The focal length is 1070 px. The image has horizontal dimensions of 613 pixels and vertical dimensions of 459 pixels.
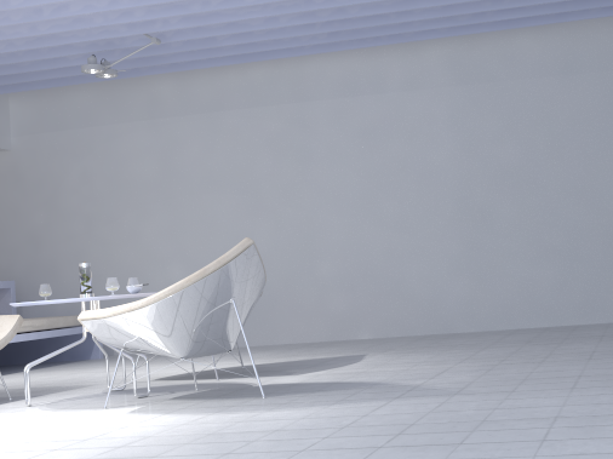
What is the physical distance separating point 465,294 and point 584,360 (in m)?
3.52

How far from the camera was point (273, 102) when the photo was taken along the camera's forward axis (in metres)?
9.69

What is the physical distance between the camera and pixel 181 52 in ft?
29.8

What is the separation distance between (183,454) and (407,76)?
6277mm

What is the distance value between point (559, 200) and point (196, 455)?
6.03 metres

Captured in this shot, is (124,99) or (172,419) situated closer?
(172,419)

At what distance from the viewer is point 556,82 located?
29.2 ft

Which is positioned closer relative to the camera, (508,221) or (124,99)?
(508,221)

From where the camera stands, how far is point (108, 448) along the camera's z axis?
12.5 ft

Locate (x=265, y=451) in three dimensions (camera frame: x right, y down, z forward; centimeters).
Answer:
(-13, 70, 344)

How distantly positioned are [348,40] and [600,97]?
7.11 feet

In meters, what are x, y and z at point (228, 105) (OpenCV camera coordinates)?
(-0.70, -1.12, 9.82)

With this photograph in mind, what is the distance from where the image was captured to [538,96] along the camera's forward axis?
895cm

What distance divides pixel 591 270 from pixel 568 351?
273 centimetres

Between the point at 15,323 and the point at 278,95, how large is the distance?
4126 millimetres

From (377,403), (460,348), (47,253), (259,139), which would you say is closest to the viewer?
(377,403)

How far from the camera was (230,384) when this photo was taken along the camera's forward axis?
596cm

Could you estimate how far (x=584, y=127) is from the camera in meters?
8.82

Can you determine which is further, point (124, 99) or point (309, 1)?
point (124, 99)

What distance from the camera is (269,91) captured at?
31.8ft

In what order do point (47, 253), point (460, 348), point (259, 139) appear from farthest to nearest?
point (47, 253)
point (259, 139)
point (460, 348)

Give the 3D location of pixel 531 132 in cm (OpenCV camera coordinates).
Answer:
(190, -82, 896)

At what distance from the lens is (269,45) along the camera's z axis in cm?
885
